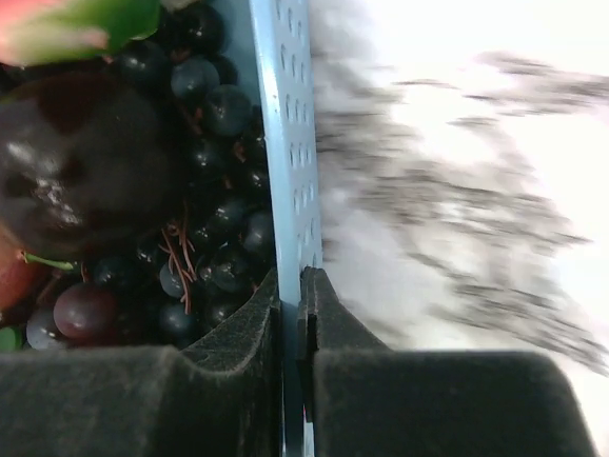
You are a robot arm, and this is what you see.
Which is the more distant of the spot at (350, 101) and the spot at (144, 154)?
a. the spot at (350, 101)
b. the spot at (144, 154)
a

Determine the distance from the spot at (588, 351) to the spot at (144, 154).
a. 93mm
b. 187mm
b

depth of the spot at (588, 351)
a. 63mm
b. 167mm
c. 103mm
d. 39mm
b

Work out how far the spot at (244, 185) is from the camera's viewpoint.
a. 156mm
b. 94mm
a

